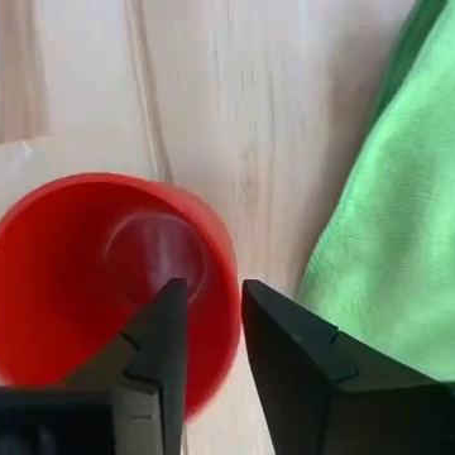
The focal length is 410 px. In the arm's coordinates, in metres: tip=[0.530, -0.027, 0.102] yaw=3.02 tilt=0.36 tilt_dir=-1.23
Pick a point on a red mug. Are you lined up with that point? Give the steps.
Red mug: at (104, 234)
Going straight down, the gripper lands at: (240, 255)
Gap right in the image ~ -0.065 m
Gap up in the image ~ 0.012 m
Image right, in the arm's axes = (cos(yaw), sin(yaw)) = (cos(3.02), sin(3.02)) = (-0.993, 0.121)
Image up, in the arm's axes = (-sin(yaw), cos(yaw)) = (-0.121, -0.993)
Move = gap right * image right + gap up * image up = -0.065 * (-0.993, 0.121) + 0.012 * (-0.121, -0.993) = (0.063, -0.020) m
New position = tip + move = (0.530, -0.027) + (0.063, -0.020) = (0.593, -0.047) m
Distance to move = sqrt(0.063**2 + (-0.020)**2) = 0.066 m
Lined up (within 0.02 m)? 0.066 >= 0.02, so no
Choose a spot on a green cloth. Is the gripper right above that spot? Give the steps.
Green cloth: at (449, 272)
Going straight down, the gripper lands at: (240, 255)
Gap right in the image ~ 0.093 m
Gap up in the image ~ -0.004 m
Image right, in the arm's axes = (cos(yaw), sin(yaw)) = (cos(3.02), sin(3.02)) = (-0.993, 0.121)
Image up, in the arm's axes = (-sin(yaw), cos(yaw)) = (-0.121, -0.993)
Move = gap right * image right + gap up * image up = 0.093 * (-0.993, 0.121) + (-0.004) * (-0.121, -0.993) = (-0.092, 0.015) m
New position = tip + move = (0.530, -0.027) + (-0.092, 0.015) = (0.438, -0.012) m
Distance to move = sqrt((-0.092)**2 + 0.015**2) = 0.093 m
Lined up (within 0.02 m)? 0.093 >= 0.02, so no
